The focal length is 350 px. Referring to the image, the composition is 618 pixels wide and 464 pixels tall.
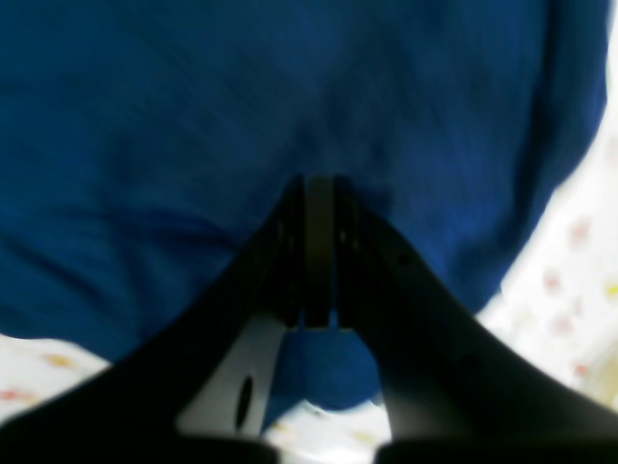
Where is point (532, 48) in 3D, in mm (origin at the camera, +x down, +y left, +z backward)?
(-74, -90, -137)

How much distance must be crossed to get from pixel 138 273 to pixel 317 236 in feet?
0.399

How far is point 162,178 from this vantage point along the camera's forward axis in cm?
16.4

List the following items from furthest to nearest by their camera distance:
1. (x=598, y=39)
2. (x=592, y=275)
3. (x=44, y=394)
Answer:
(x=44, y=394), (x=592, y=275), (x=598, y=39)

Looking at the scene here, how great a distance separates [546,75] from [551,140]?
0.088 ft

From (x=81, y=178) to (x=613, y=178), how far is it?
24.1 centimetres

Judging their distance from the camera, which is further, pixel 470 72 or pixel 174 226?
pixel 174 226

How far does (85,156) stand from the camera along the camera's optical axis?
0.164 m

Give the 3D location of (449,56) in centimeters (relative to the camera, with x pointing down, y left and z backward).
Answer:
(-7.1, -5.7, -14.0)

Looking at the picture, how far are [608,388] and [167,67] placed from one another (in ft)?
0.859

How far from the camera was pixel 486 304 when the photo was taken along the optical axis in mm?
172

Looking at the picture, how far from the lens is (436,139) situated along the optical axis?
0.490 feet

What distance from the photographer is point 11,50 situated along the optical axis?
15.3cm

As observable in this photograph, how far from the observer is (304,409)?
20.0cm

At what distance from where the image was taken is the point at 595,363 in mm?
177

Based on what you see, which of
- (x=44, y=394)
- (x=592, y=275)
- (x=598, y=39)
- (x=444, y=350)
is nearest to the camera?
(x=444, y=350)

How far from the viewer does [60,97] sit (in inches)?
6.18

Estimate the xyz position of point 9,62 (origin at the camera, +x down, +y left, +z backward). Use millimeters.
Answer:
(-72, 127, -154)

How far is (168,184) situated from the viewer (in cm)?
16.5

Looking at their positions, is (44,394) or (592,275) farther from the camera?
(44,394)

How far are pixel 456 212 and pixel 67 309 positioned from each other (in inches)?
7.84

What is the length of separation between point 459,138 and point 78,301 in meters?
0.200
